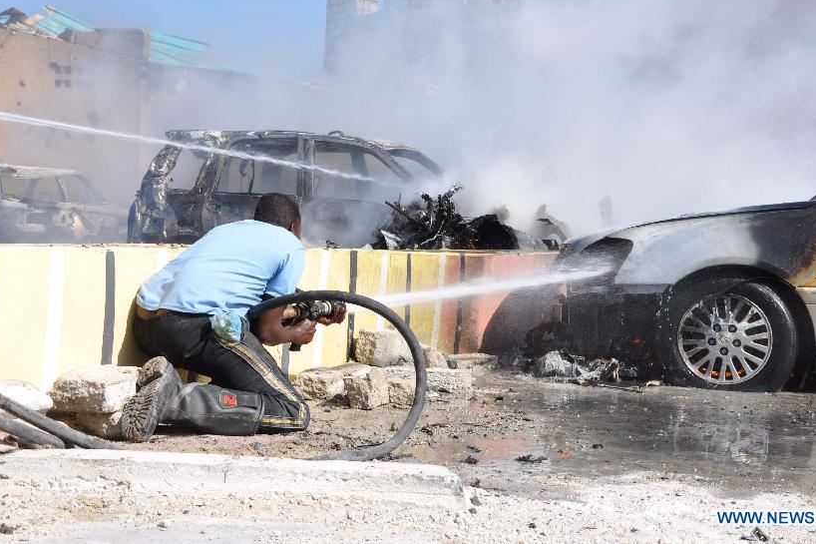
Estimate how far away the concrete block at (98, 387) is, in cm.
408.2
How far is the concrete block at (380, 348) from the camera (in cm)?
619.9
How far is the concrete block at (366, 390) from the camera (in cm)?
525.4
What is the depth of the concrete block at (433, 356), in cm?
621.5
